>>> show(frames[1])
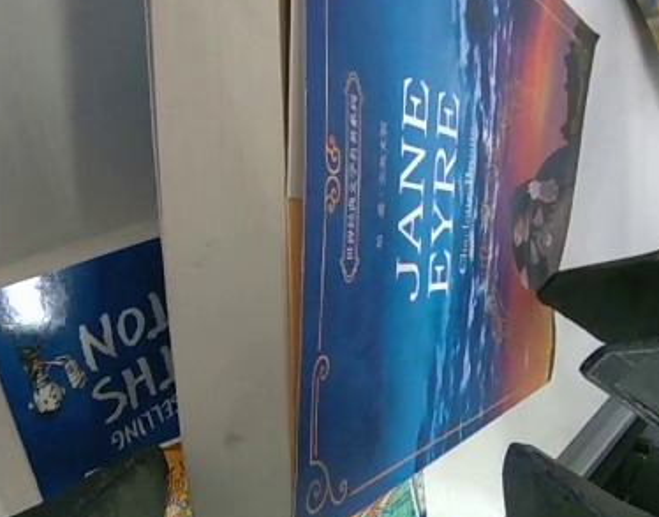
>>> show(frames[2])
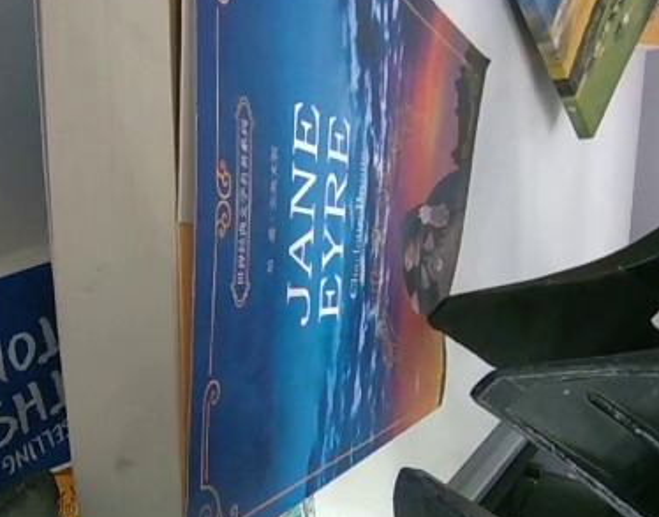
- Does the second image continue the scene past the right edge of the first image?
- Yes
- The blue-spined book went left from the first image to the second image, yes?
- Yes
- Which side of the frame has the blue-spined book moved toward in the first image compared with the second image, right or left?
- Right
